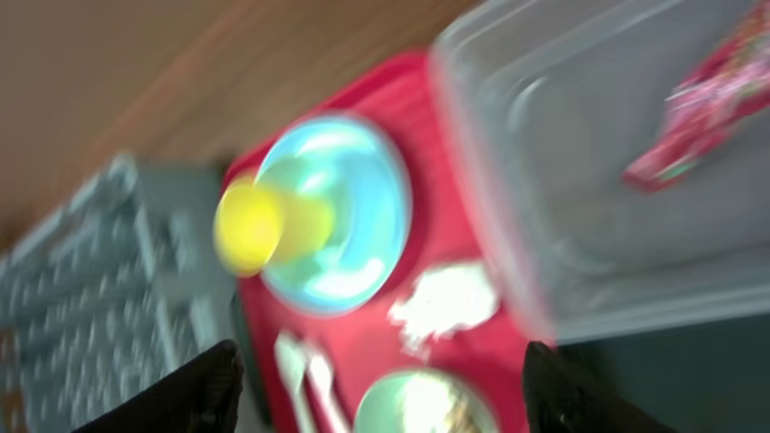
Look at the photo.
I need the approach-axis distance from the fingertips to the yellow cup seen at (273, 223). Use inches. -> 8.2
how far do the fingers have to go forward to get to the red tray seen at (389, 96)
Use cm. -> 30.1
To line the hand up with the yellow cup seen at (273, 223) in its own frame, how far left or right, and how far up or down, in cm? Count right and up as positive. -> -8.7, -6.3
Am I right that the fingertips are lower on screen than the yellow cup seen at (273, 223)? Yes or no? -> yes
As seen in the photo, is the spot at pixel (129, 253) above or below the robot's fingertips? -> above
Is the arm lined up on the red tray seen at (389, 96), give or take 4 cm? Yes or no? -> yes
